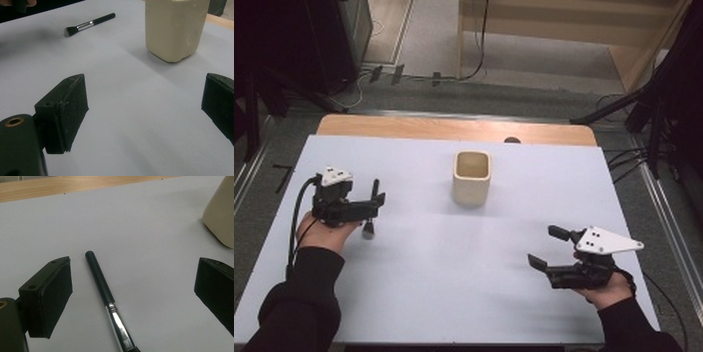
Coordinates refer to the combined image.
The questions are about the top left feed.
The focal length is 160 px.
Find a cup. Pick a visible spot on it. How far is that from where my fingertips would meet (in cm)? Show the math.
Where the fingertips would meet: at (146, 97), depth ≈ 11.2 cm
Cup: at (176, 25), depth ≈ 23.5 cm
Forward = object depth - fingertip depth = 23.5 - 11.2 = 12.3 cm
Right of the fingertips ≈ 5.5 cm
Down from the fingertips ≈ -9.9 cm
Distance = √(forward² + right² + down²) = √(12.3² + 5.5² + (-9.9)²) = 16.7 cm
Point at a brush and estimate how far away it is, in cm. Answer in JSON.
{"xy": [88, 24], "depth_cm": 41.2}
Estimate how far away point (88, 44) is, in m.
0.356
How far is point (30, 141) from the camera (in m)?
0.056
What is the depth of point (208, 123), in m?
0.197
